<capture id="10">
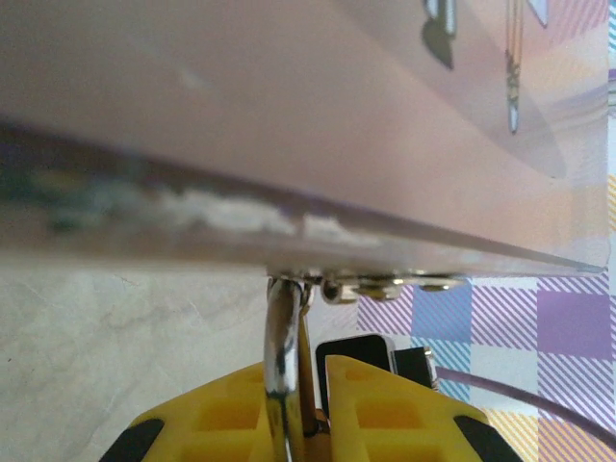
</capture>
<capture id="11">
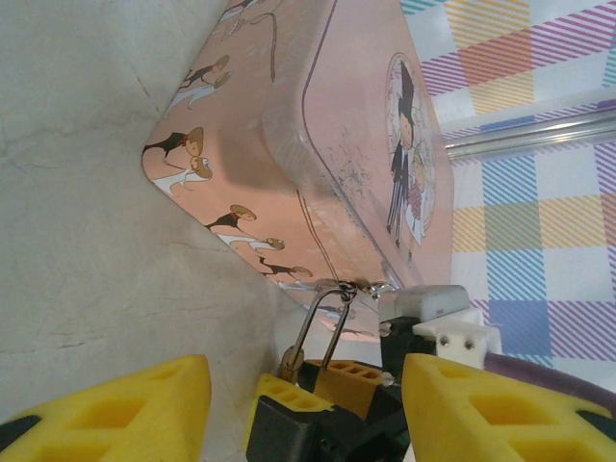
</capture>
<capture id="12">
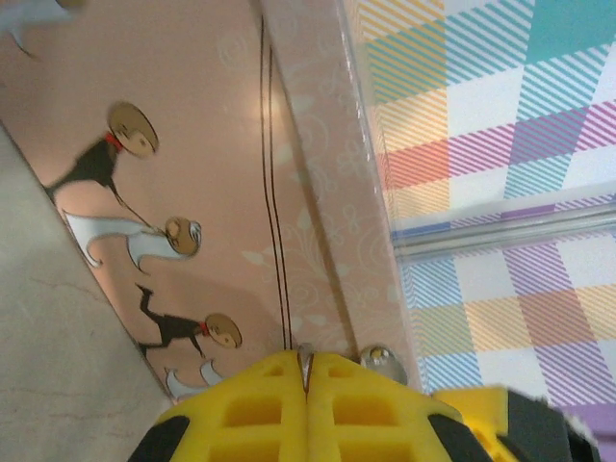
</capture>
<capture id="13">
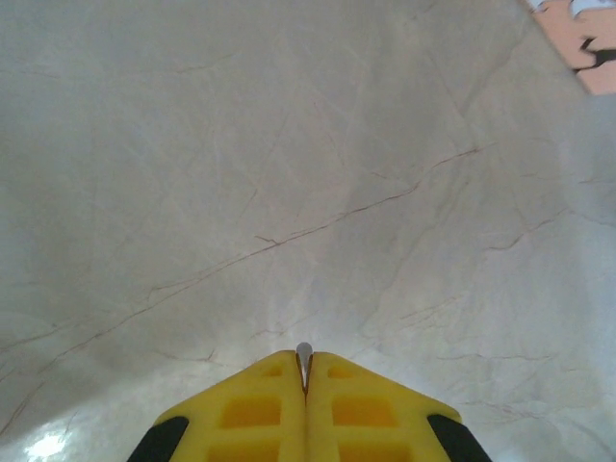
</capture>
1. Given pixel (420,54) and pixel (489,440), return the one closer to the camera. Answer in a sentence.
Pixel (420,54) is closer.
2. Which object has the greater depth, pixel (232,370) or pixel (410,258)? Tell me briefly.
Looks like pixel (410,258).
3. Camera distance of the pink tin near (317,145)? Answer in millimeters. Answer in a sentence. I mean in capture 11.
The depth is 135 mm.
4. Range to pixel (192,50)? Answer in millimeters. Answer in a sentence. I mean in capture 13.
Its depth is about 96 mm.
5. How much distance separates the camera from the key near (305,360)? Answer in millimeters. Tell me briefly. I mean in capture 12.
85 mm from the camera.
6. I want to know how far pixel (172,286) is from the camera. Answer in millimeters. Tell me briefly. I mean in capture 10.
Around 178 mm.
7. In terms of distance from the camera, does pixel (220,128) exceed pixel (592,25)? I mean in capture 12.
no
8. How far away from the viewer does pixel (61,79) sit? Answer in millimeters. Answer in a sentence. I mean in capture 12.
It's roughly 85 mm from the lens.
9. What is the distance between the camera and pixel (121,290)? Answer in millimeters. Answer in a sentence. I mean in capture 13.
I'd estimate 96 mm.
